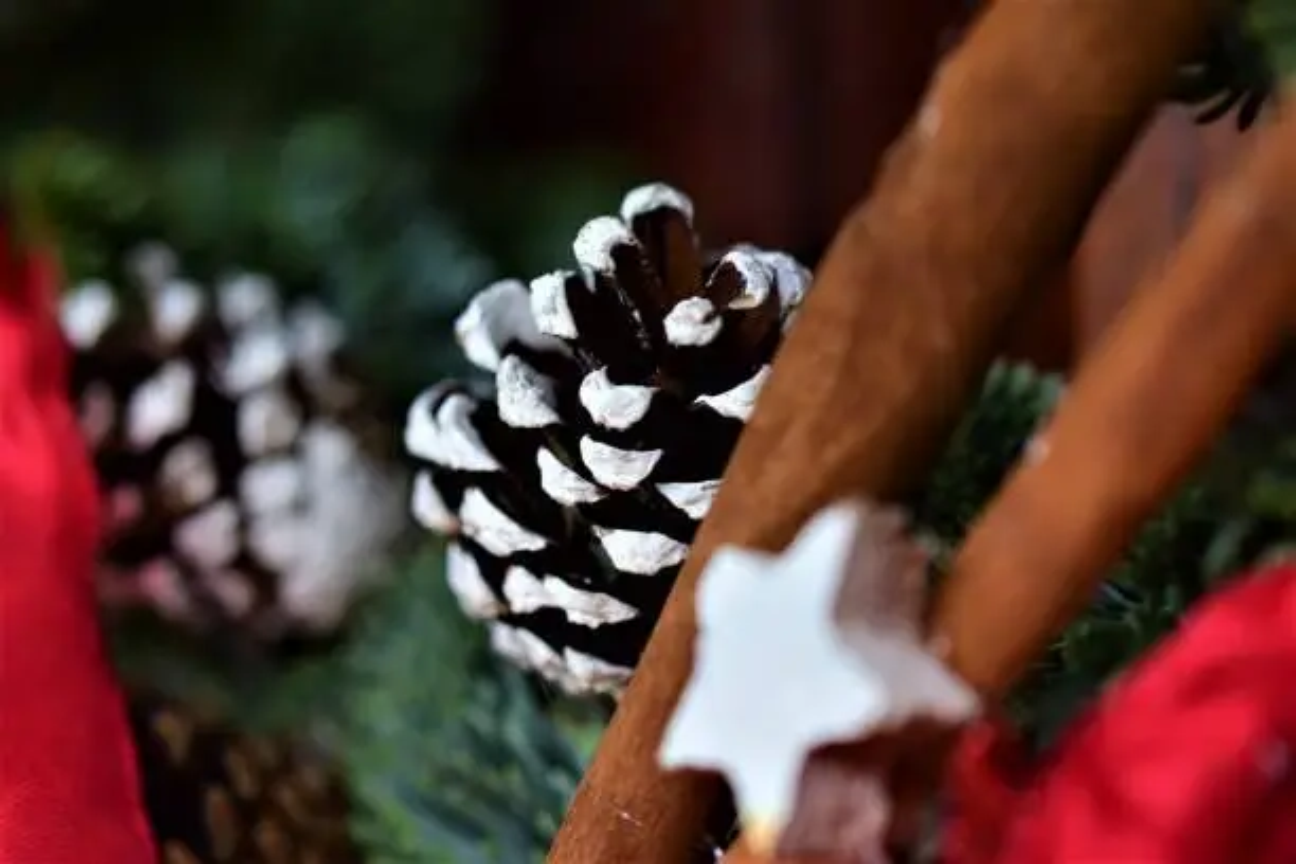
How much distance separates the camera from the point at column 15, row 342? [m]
0.332 metres
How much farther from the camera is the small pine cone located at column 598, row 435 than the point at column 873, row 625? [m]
0.054 metres
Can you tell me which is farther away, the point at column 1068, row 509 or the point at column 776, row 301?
the point at column 776, row 301
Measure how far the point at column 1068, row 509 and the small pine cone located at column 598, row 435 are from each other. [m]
0.069 metres
